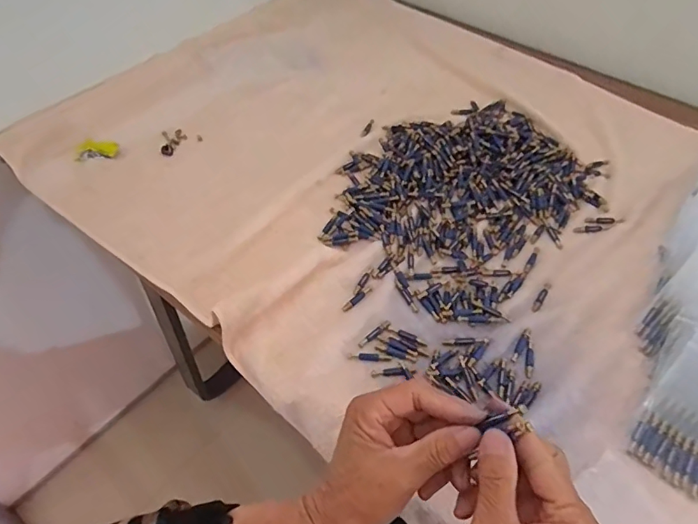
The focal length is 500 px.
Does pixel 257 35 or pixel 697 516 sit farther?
pixel 257 35

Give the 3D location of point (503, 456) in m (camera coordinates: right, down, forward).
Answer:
(0.085, 0.108, 0.272)

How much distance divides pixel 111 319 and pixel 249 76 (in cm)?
52.0

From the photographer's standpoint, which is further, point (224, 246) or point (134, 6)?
point (134, 6)

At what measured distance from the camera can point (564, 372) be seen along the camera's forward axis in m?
0.454

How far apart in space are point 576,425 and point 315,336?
9.34 inches

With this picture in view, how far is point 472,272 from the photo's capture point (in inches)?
20.69

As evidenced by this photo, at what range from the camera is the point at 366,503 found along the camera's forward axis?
0.279 metres

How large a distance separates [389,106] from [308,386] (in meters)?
0.438

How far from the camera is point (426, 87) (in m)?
0.757

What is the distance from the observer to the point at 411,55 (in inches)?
32.77

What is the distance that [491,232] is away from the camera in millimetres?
565

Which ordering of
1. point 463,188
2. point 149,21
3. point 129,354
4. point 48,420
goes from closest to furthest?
point 463,188
point 149,21
point 48,420
point 129,354

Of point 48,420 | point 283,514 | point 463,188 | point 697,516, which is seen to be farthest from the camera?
point 48,420

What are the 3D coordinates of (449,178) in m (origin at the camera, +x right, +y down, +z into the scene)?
(0.120, -0.098, 0.615)

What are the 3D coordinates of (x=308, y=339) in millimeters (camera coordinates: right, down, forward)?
(-38, 74, 464)

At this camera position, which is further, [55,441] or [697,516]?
[55,441]

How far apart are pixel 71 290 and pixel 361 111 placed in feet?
1.877

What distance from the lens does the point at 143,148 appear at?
25.42 inches

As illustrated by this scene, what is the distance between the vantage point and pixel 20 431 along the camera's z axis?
0.928m

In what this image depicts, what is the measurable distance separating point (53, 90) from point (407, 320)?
657mm

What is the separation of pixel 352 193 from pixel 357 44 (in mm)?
371

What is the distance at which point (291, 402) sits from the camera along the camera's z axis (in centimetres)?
42.7
